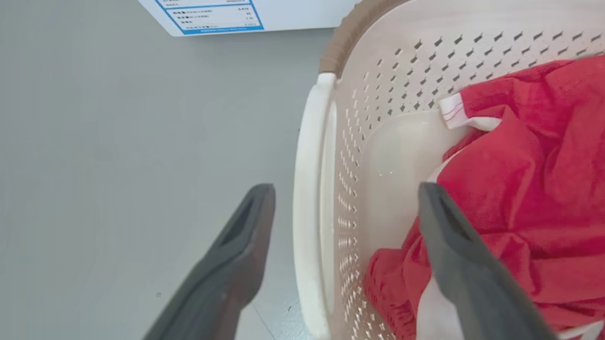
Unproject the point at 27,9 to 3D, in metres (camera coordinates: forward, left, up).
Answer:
(0.374, 0.276, 0.162)

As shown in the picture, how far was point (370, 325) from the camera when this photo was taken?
219 mm

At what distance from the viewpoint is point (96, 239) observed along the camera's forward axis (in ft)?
1.063

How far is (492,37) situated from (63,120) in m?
0.364

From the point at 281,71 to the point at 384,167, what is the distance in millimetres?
123

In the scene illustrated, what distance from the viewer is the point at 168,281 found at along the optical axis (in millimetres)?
308

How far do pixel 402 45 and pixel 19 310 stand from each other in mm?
369

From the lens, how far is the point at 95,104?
343 millimetres

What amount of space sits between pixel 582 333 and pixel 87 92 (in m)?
0.432

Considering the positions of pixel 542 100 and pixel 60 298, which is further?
pixel 60 298

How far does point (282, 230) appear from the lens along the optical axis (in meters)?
0.284

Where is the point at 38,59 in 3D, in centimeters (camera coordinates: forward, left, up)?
(36.2, 25.2, 10.7)

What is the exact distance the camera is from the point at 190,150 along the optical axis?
321 mm

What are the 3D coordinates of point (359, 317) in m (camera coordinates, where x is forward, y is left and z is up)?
(0.215, -0.034, -0.087)

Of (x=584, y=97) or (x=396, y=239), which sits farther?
(x=396, y=239)

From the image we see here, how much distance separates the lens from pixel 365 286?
0.243m

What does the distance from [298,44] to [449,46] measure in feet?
0.486

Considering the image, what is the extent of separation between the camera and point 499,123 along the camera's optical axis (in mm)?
225

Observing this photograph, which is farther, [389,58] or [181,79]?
[181,79]

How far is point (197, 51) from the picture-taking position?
12.98 inches

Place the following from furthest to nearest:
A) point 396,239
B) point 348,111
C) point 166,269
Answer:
point 166,269 → point 396,239 → point 348,111

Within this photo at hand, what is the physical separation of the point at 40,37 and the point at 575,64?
46.5 cm

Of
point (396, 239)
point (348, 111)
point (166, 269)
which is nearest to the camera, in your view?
point (348, 111)
